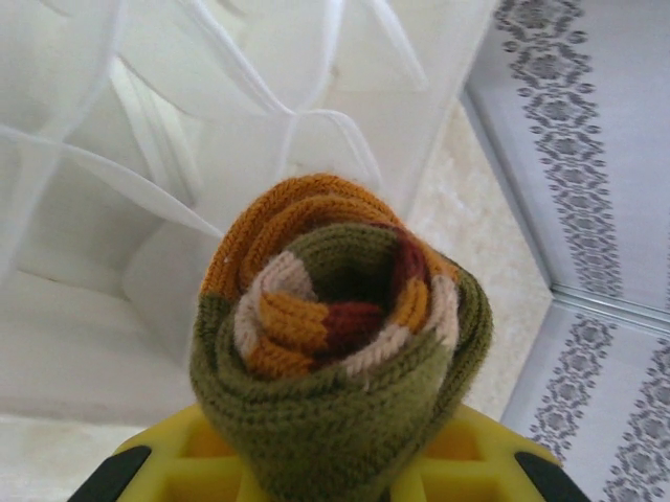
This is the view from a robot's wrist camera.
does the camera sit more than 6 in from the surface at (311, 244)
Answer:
No
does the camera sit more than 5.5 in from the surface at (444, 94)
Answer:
Yes
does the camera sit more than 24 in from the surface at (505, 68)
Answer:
No
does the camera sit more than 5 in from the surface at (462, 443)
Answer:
No
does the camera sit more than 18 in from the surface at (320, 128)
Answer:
No
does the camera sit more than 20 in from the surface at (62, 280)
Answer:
No
